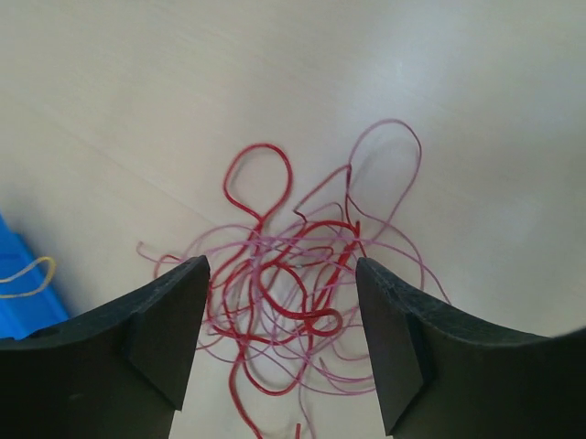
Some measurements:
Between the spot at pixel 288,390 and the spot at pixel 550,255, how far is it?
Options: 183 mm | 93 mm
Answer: 183 mm
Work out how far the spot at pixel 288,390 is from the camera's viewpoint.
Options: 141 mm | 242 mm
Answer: 242 mm
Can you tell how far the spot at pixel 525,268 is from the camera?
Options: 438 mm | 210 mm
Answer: 210 mm
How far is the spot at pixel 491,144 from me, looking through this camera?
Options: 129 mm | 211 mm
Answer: 211 mm
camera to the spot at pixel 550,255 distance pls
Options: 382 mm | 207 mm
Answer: 207 mm
